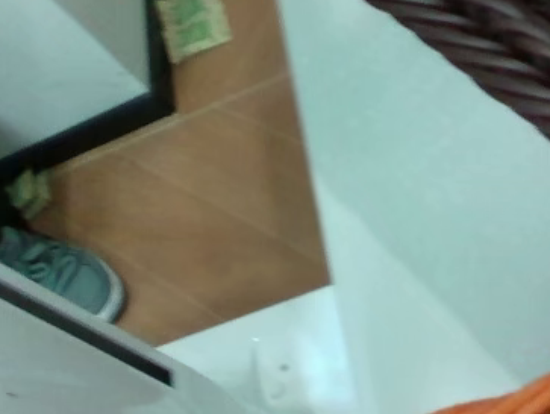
<question>Check whether the camera can see a grey shoe. Return JSON.</question>
<answer>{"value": true}</answer>
<question>Tell me the distance from the viewpoint to pixel <475, 203>. Answer in inches. Return JSON.</question>
<answer>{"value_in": 20.8}</answer>
<question>Say the depth of pixel <487, 305>. Answer in inches. Return JSON.</question>
<answer>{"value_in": 19.6}</answer>
